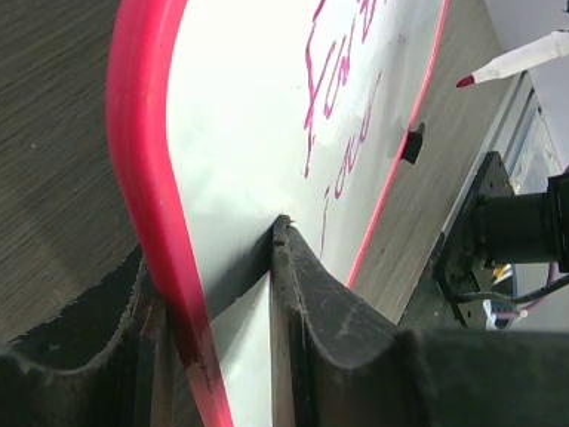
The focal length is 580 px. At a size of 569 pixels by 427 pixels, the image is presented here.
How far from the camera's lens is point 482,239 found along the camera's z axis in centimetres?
54.7

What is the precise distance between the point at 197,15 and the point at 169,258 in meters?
0.04

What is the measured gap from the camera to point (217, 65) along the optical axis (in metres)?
0.08

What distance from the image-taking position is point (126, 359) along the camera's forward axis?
0.241ft

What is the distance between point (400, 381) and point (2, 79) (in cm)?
21.8

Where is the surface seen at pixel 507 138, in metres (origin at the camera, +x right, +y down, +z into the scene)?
(0.251, -0.086, 0.675)

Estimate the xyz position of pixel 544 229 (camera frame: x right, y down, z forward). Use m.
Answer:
(0.217, 0.012, 0.509)

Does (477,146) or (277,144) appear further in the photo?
(477,146)

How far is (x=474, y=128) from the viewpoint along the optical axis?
60.3 centimetres

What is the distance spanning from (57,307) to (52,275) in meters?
0.01

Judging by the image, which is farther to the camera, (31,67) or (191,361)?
(31,67)

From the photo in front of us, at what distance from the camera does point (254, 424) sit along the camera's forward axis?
7.44 inches

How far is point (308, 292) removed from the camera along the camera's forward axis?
0.10m

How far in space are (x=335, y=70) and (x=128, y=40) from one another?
0.10 metres

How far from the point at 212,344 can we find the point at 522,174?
0.65 meters

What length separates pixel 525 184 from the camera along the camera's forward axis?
701mm

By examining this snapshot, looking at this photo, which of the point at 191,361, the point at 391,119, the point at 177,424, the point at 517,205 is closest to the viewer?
the point at 191,361

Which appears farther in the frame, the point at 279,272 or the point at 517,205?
the point at 517,205

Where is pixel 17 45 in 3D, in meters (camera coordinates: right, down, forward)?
(-0.108, -0.068, 0.221)

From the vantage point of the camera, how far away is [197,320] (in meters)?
0.11

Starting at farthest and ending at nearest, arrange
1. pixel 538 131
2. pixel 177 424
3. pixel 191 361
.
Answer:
pixel 538 131
pixel 177 424
pixel 191 361

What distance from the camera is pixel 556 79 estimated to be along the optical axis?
75.7cm

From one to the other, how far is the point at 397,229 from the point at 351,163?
238 millimetres
